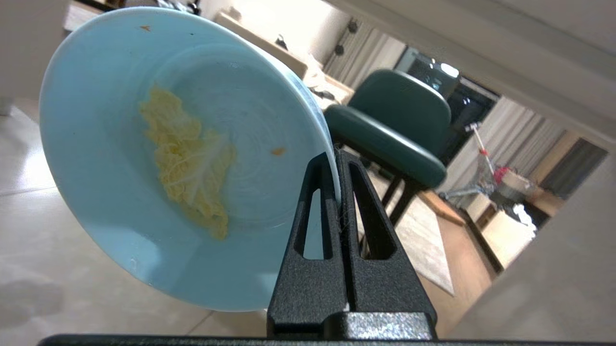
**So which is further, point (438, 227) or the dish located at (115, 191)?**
point (438, 227)

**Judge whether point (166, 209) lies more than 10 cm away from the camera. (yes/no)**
yes

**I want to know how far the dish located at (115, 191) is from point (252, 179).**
6.8 cm

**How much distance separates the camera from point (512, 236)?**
272.0 cm

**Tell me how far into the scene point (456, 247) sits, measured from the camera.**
252.8 cm

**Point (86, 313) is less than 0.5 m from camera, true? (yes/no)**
no

